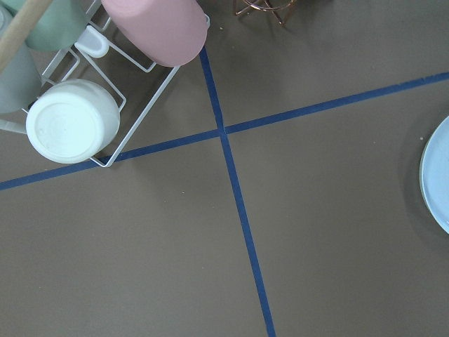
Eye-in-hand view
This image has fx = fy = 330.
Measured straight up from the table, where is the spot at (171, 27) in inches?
5.3 inches
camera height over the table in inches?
16.5 inches
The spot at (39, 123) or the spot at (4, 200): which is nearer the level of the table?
the spot at (4, 200)
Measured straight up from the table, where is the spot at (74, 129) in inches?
6.2 inches
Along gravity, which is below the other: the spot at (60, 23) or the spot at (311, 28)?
the spot at (311, 28)
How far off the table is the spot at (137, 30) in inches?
5.5 inches
